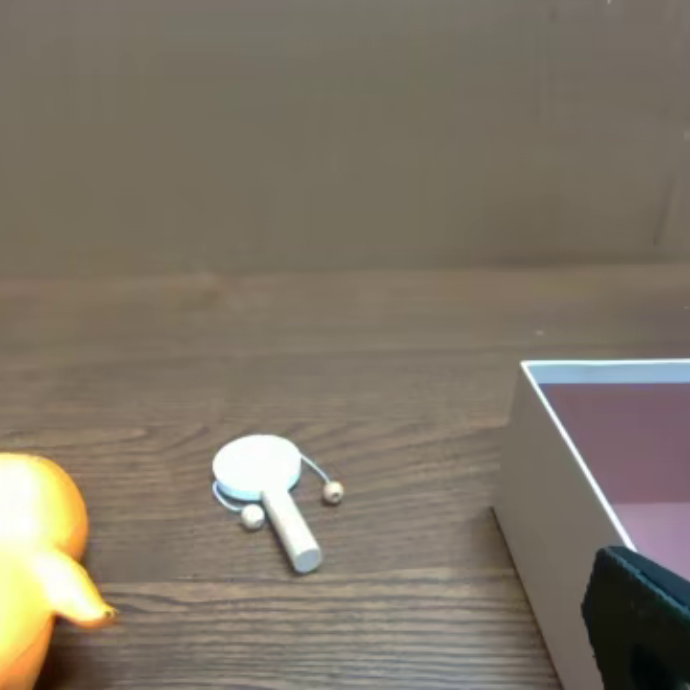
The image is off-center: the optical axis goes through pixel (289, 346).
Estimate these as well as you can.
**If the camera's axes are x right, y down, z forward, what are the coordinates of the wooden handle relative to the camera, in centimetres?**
[0.0, 8.8, 30.4]

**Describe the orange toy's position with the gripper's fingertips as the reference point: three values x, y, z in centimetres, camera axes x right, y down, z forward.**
[-11.8, 3.1, 16.7]

